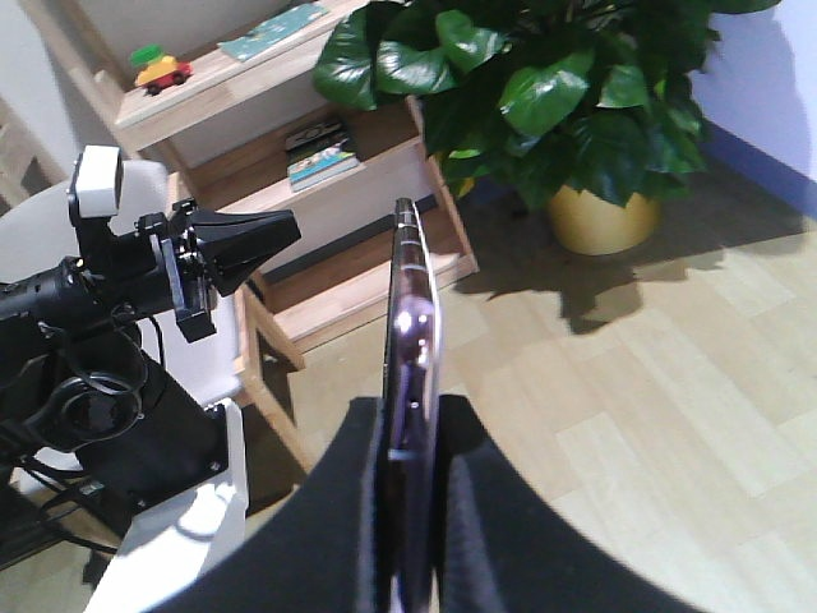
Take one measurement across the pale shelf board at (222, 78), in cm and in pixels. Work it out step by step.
Real size ≈ 51.7 cm
Endpoints: (116, 128), (334, 26)
Apparent size = sqrt((334 - 116)^2 + (128 - 26)^2) = 241 px
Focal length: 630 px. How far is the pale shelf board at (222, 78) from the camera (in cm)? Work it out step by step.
Distance = focal length * real size / apparent size = 630 * 51.7 / 241 = 135.1 cm
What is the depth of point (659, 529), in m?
1.149
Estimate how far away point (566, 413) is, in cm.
139.4
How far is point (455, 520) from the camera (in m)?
0.076
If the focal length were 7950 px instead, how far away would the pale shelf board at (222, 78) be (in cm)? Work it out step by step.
Distance = focal length * real size / apparent size = 7950 * 51.7 / 241 = 1705.5 cm
